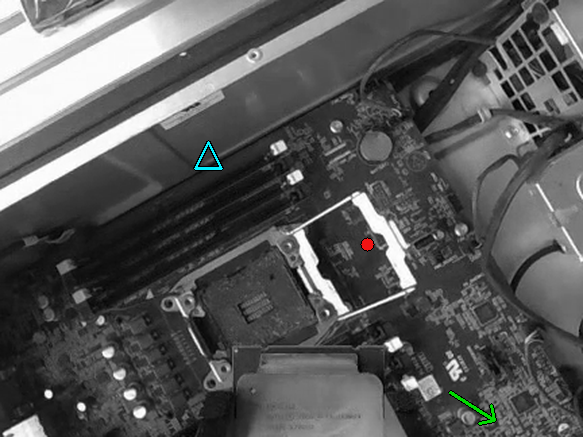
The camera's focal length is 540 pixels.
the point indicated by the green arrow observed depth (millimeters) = 330
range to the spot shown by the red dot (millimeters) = 335
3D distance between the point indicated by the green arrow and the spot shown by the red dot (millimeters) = 131
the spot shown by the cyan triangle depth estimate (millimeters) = 318
